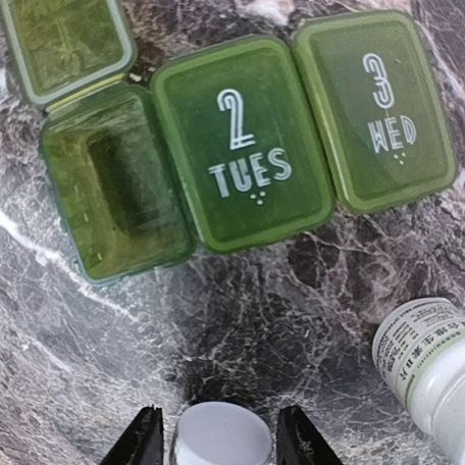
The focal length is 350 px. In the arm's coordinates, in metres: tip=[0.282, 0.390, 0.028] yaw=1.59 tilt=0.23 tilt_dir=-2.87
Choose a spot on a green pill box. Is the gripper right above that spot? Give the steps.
Green pill box: at (363, 61)
Spot straight below the gripper: (220, 423)
Error right in the image ≈ 0.030 m
Error up in the image ≈ 0.092 m
Image right, in the arm's axes = (cos(yaw), sin(yaw)) = (cos(1.59), sin(1.59)) = (-0.019, 1.000)
Image up, in the arm's axes = (-sin(yaw), cos(yaw)) = (-1.000, -0.019)
Move = error right × image right + error up × image up = 0.030 × (-0.019, 1.000) + 0.092 × (-1.000, -0.019) = (-0.093, 0.028) m
Target = tip + move = (0.282, 0.390) + (-0.093, 0.028) = (0.189, 0.418) m
Length of the move = √((-0.093)² + 0.028²) = 0.097 m
Lined up (within 0.02 m)? 0.097 ≥ 0.02, so no
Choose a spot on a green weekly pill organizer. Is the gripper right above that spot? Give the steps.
Green weekly pill organizer: at (252, 130)
Spot straight below the gripper: (220, 423)
Error right in the image ≈ 0.007 m
Error up in the image ≈ 0.078 m
Image right, in the arm's axes = (cos(yaw), sin(yaw)) = (cos(1.59), sin(1.59)) = (-0.019, 1.000)
Image up, in the arm's axes = (-sin(yaw), cos(yaw)) = (-1.000, -0.019)
Move = error right × image right + error up × image up = 0.007 × (-0.019, 1.000) + 0.078 × (-1.000, -0.019) = (-0.078, 0.006) m
Target = tip + move = (0.282, 0.390) + (-0.078, 0.006) = (0.204, 0.396) m
Length of the move = √((-0.078)² + 0.006²) = 0.078 m
Lined up (within 0.02 m)? 0.078 ≥ 0.02, so no
